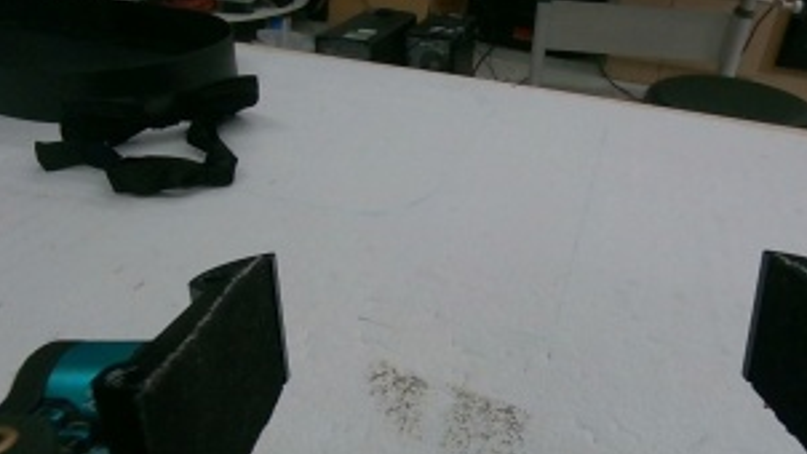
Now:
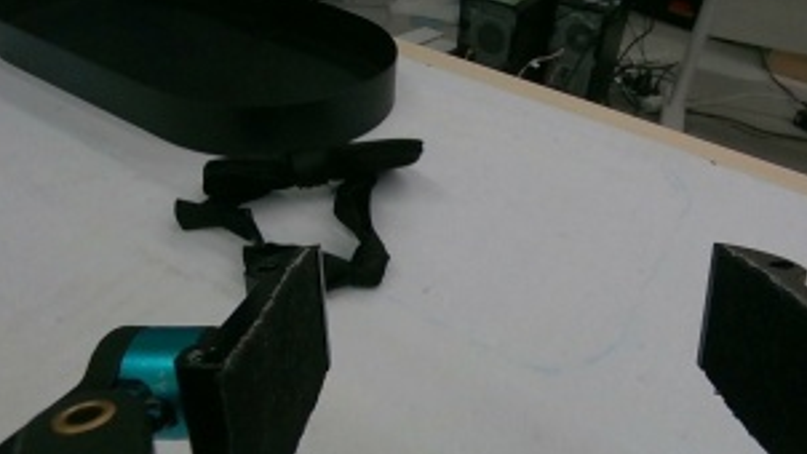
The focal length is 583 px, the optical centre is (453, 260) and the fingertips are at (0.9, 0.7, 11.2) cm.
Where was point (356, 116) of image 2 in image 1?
[200, 75]
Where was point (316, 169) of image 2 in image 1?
[166, 110]
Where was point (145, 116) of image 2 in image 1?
out of view
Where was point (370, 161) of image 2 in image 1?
[213, 97]
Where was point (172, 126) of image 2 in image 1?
[23, 104]
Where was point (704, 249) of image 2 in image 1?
[507, 136]
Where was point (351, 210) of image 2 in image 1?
[200, 132]
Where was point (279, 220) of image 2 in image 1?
[137, 155]
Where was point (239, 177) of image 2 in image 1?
[93, 116]
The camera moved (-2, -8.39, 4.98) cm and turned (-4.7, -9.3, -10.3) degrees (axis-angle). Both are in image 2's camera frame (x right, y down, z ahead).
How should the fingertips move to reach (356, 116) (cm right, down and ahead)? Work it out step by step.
Same point in image 1: (200, 75)
Lens distortion: small
Without the rotation = (200, 75) rotated by (4.7, 9.3, 10.3) degrees = (339, -2)
Parallax in y = -2 − 116 = -118 px
Pixels from centre = -2 − 260 = -262 px
Depth = (focal length × move down − pixels from centre × move ahead) ÷ parallax = (583 × (-8.39) − (-262) × 4.98) ÷ (-118) = (-4891.37 − (-1304.76)) ÷ (-118) = -3586.61 ÷ (-118) = 30.4 cm
Right of the camera = (x − centre x) × depth ÷ focal length = (356 − 453) × 30.4 ÷ 583 = -5.1 cm
Down from the camera = (y − centre y) × depth ÷ focal length = (116 − 260) × 30.4 ÷ 583 = -7.5 cm
Offset = (right, down, depth) − fingertips = (-5.1, -7.5, 30.4) − (0.9, 0.7, 11.2) = (-6.0, -8.2, 19.2) cm
Between the fingers? no
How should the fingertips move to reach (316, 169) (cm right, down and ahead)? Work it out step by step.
Same point in image 1: (166, 110)
Lens distortion: small
Without the rotation = (166, 110) rotated by (4.7, 9.3, 10.3) degrees = (303, 29)
Parallax in y = 29 − 169 = -140 px
Pixels from centre = 29 − 260 = -231 px
Depth = (focal length × move down − pixels from centre × move ahead) ÷ parallax = (583 × (-8.39) − (-231) × 4.98) ÷ (-140) = (-4891.37 − (-1150.38)) ÷ (-140) = -3740.99 ÷ (-140) = 26.7 cm
Right of the camera = (x − centre x) × depth ÷ focal length = (316 − 453) × 26.7 ÷ 583 = -6.3 cm
Down from the camera = (y − centre y) × depth ÷ focal length = (169 − 260) × 26.7 ÷ 583 = -4.2 cm
Offset = (right, down, depth) − fingertips = (-6.3, -4.2, 26.7) − (0.9, 0.7, 11.2) = (-7.2, -4.9, 15.5) cm
Between the fingers? no
